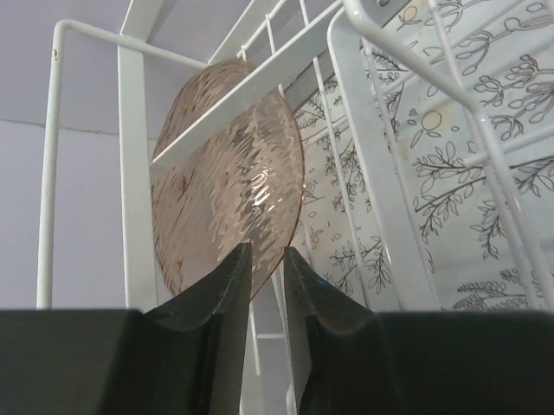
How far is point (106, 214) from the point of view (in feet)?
0.804

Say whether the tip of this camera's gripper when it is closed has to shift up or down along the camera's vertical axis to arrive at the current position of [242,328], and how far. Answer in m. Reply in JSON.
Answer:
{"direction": "down", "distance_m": 0.022}

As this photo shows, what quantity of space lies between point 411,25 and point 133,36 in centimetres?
14.6

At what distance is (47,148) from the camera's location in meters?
0.143

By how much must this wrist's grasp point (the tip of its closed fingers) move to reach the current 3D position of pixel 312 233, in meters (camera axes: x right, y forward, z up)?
(0.027, 0.062, 0.004)

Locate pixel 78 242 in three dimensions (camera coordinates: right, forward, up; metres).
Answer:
(-0.129, 0.227, -0.021)

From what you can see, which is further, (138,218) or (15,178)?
(15,178)

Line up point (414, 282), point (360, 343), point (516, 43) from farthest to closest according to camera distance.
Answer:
point (516, 43), point (414, 282), point (360, 343)

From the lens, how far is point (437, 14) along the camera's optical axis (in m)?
0.148

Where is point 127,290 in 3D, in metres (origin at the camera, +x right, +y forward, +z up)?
(-0.063, 0.150, -0.036)

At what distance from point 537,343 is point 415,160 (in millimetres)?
138

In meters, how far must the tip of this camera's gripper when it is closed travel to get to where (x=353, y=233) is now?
0.055

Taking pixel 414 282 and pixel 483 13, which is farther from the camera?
pixel 483 13

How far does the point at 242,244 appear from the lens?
14.3 centimetres

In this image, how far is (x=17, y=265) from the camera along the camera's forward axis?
201mm

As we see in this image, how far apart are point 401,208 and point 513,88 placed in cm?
7.6

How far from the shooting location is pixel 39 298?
0.410ft

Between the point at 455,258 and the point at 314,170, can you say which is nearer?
the point at 455,258

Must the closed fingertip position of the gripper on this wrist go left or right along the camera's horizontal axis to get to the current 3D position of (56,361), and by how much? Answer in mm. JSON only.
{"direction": "left", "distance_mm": 18}

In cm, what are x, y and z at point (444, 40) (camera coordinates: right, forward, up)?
(7.5, 14.4, 7.3)

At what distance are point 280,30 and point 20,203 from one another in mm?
196

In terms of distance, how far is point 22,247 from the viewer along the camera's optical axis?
0.677ft

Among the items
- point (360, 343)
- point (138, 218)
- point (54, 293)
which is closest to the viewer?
point (360, 343)

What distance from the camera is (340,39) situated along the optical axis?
0.100 metres

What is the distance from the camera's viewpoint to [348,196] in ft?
0.616

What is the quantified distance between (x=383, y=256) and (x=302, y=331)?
111 millimetres

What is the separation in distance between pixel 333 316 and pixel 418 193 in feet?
0.342
